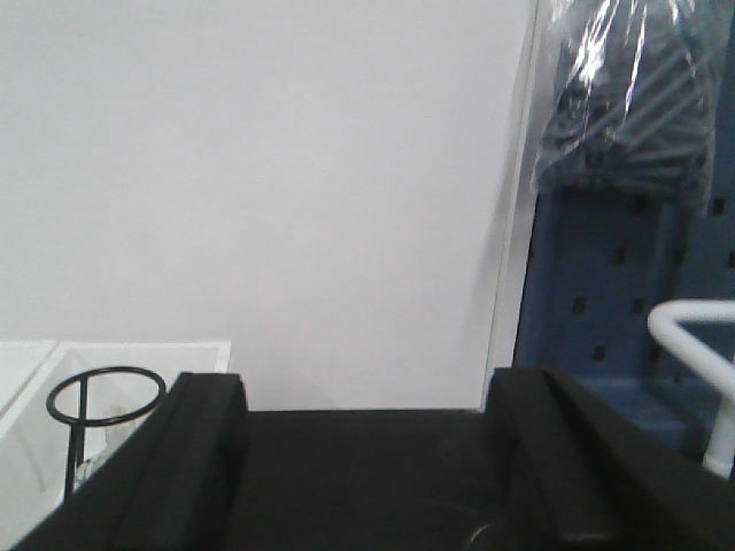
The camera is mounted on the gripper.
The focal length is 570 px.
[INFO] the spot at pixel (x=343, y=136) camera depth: 58 centimeters
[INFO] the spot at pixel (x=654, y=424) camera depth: 60 centimeters
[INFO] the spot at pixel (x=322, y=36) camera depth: 55 centimeters
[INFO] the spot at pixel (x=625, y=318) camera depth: 65 centimeters
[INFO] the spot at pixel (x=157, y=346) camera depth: 56 centimeters
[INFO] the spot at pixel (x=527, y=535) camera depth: 9 centimeters
